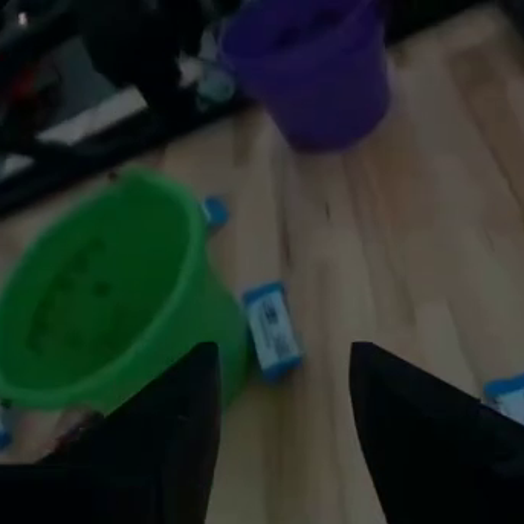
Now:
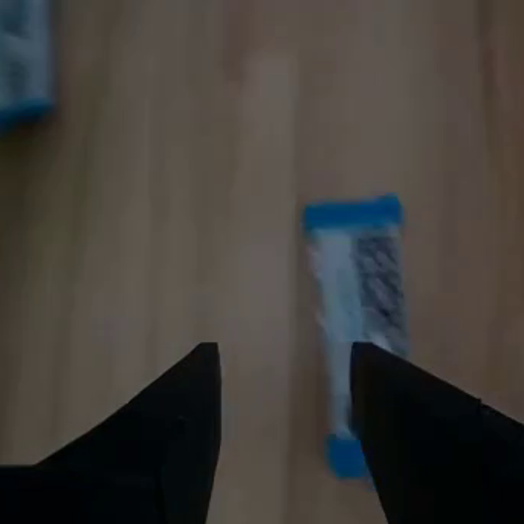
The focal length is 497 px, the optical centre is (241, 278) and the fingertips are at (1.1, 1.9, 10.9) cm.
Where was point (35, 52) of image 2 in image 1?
[285, 330]
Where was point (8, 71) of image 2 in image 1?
[273, 342]
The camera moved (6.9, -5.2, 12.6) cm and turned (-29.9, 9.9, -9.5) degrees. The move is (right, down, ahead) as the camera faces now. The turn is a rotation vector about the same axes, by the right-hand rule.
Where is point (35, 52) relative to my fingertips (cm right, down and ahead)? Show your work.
Match in image 1: (285, 330)
Lens distortion: small
With the camera's turn undone = (285, 330) rotated by (29.9, -9.9, 9.5) degrees = (211, 58)
Disparity in x = 211 - 35 = 176 px
Pixels from centre = 211 - 241 = -30 px
Depth = (focal length * move right - pixels from centre * move ahead) / disparity = (497 * 6.9 - (-30) * 12.6) / 176 = (3429.3 - (-378)) / 176 = 3807.3 / 176 = 21.6 cm
Right of the camera = (x - centre x) * depth / focal length = (35 - 241) * 21.6 / 497 = -9.0 cm
Down from the camera = (y - centre y) * depth / focal length = (52 - 278) * 21.6 / 497 = -9.8 cm
From the fingertips = (right, down, depth) - fingertips = (-9.0, -9.8, 21.6) - (1.1, 1.9, 10.9) = (-10.1, -11.7, 10.7) cm
Between the fingers? no
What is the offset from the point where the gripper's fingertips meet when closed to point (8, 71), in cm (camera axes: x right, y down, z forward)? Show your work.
Match in image 1: (273, 342)
Lens distortion: small
With the camera's turn undone = (273, 342) rotated by (29.9, -9.9, 9.5) degrees = (196, 69)
Disparity in x = 196 - 8 = 188 px
Pixels from centre = 196 - 241 = -45 px
Depth = (focal length * move right - pixels from centre * move ahead) / disparity = (497 * 6.9 - (-45) * 12.6) / 188 = (3429.3 - (-567)) / 188 = 3996.3 / 188 = 21.3 cm
Right of the camera: about -10.1 cm
Down from the camera: about -9.0 cm
From the fingertips = (right, down, depth) - fingertips = (-10.1, -9.0, 21.3) - (1.1, 1.9, 10.9) = (-11.2, -10.9, 10.4) cm
Between the fingers? no
